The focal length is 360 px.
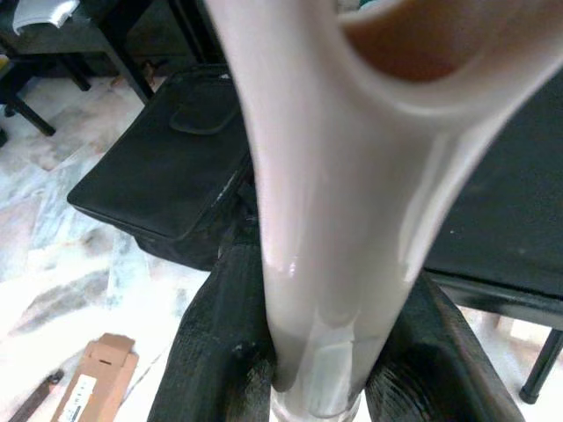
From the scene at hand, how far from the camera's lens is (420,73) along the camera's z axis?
50 millimetres

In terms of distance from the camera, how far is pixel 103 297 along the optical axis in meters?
0.947

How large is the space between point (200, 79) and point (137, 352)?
698 millimetres

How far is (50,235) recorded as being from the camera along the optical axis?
3.683 feet

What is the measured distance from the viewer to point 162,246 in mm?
881

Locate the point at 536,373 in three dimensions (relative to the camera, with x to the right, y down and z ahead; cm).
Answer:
(43.0, 28.0, 61.5)

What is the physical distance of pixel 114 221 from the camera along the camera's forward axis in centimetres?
74.9

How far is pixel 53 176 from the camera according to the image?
127.9 centimetres

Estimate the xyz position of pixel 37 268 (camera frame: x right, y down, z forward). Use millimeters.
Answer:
(-736, 174, 1061)

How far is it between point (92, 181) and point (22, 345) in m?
0.496

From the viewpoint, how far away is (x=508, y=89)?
5.3cm

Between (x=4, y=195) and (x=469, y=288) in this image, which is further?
(x=4, y=195)

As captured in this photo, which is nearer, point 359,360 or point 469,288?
point 359,360

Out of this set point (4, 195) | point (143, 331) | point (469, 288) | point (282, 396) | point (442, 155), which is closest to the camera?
point (442, 155)

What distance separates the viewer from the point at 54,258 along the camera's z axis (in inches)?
41.95

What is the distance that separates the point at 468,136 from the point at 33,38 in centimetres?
108.8

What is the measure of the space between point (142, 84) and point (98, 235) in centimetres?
46.0
